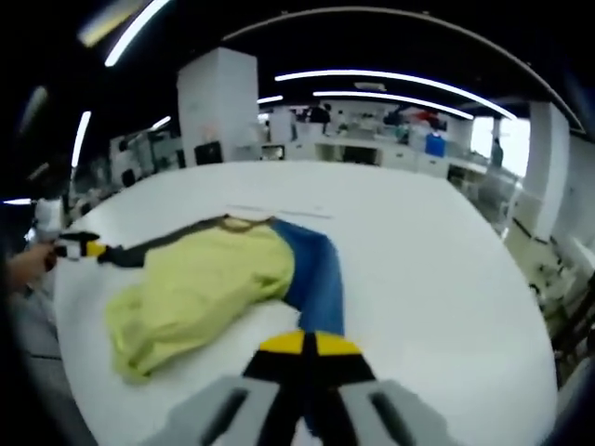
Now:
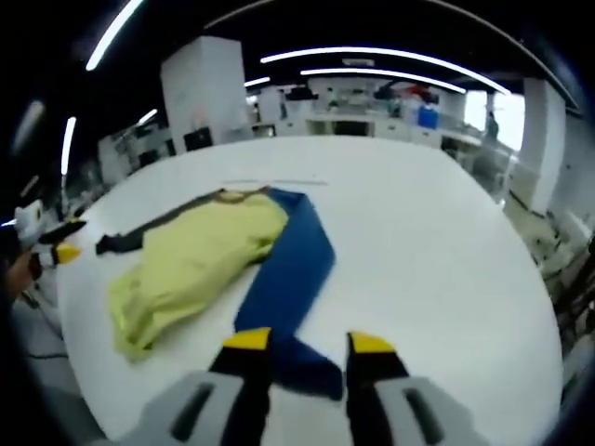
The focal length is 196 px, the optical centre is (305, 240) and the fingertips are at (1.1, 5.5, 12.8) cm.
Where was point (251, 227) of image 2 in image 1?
[255, 262]
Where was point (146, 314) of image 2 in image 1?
[146, 342]
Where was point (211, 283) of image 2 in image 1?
[213, 320]
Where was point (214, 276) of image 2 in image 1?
[216, 312]
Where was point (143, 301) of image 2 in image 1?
[144, 329]
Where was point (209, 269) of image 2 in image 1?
[211, 305]
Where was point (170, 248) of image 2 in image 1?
[171, 274]
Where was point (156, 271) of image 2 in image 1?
[157, 298]
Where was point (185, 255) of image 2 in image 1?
[187, 284]
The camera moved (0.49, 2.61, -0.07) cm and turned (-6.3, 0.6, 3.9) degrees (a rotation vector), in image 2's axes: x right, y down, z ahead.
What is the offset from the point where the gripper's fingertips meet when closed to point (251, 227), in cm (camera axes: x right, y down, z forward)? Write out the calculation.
Match in image 1: (255, 262)
Lens distortion: too large to triangulate
Estimated depth ≈ 28.6 cm
Right of the camera ≈ -8.1 cm
Down from the camera ≈ -2.1 cm
Offset = (right, down, depth) − fingertips = (-8.1, -2.1, 28.6) − (1.1, 5.5, 12.8) = (-9.2, -7.6, 15.8) cm
Between the fingers? no
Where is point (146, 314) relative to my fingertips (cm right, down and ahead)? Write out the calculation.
Match in image 1: (146, 342)
Lens distortion: too large to triangulate
Estimated depth ≈ 13.7 cm
Right of the camera ≈ -15.9 cm
Down from the camera ≈ 7.4 cm
Offset = (right, down, depth) − fingertips = (-15.9, 7.4, 13.7) − (1.1, 5.5, 12.8) = (-17.0, 1.9, 0.9) cm
Between the fingers? no
